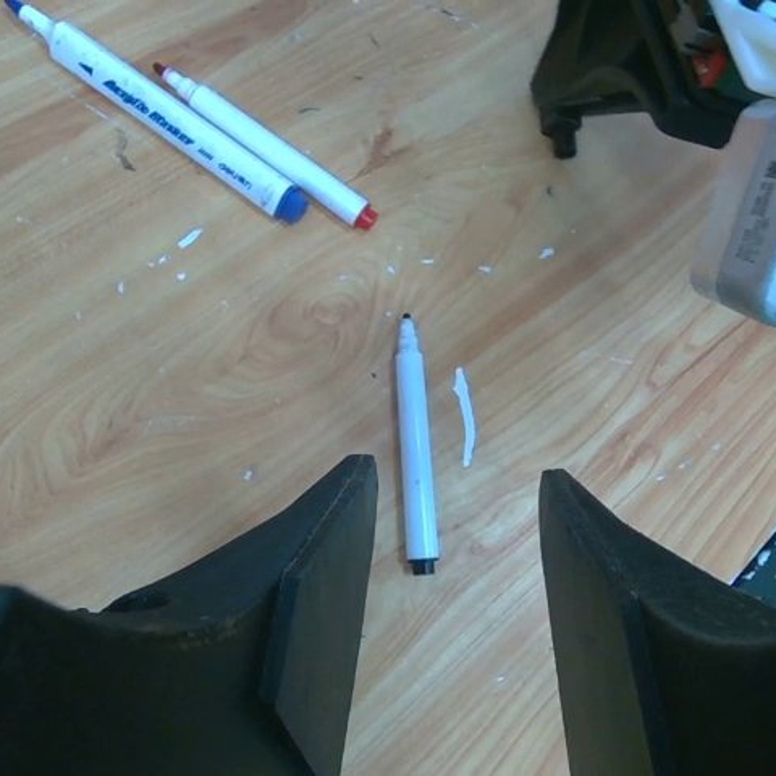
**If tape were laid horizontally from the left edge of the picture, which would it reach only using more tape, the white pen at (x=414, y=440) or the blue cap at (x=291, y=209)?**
the white pen

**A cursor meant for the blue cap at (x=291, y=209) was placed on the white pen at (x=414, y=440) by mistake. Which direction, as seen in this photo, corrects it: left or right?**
left

